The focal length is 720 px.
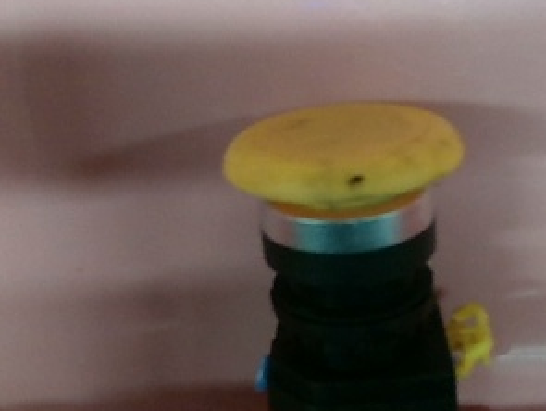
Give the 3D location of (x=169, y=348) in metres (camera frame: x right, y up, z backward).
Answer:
(-0.022, -0.031, -0.158)

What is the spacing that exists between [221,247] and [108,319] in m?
0.03

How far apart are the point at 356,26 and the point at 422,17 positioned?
0.01m

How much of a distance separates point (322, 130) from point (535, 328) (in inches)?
2.58

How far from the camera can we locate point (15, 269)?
15.5 cm

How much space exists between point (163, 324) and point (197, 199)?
30 millimetres

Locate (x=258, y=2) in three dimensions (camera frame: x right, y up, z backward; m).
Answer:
(-0.003, 0.038, -0.134)

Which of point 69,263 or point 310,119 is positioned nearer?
point 310,119

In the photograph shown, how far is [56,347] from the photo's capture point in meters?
0.16

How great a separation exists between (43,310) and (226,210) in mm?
47

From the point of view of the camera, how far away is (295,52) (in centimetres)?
13.6

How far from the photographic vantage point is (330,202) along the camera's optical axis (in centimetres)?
11.3

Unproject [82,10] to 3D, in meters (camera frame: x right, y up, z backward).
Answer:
(-0.036, 0.037, -0.137)

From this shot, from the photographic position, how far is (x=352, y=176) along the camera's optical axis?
0.366 ft

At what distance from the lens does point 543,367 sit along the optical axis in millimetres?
152

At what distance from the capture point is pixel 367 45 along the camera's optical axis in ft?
0.44

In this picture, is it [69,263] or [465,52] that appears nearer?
[465,52]

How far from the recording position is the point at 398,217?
4.48 inches

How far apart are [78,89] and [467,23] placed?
2.99 inches

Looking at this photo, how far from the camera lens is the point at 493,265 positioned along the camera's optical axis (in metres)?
0.15
